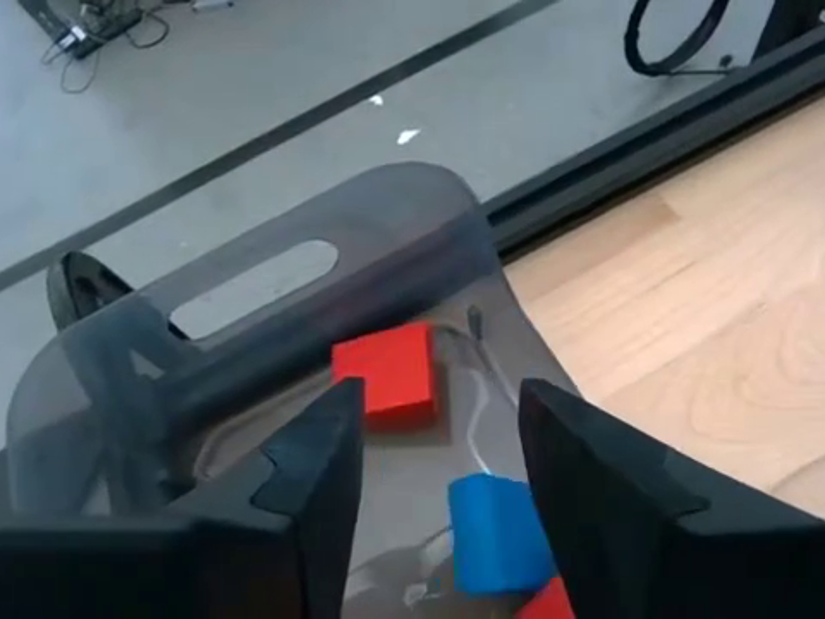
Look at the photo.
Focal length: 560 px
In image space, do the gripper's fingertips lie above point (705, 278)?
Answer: No.
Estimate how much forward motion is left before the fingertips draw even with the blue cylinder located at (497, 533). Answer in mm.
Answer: 28 millimeters.
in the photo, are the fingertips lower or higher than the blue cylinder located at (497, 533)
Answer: Higher.
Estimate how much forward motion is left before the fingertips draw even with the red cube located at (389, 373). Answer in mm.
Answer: 77 millimeters.
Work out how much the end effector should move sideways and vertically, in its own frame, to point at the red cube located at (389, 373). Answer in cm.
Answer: Left 1.0 centimeters, down 2.9 centimeters.
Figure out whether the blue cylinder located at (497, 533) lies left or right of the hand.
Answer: Right.
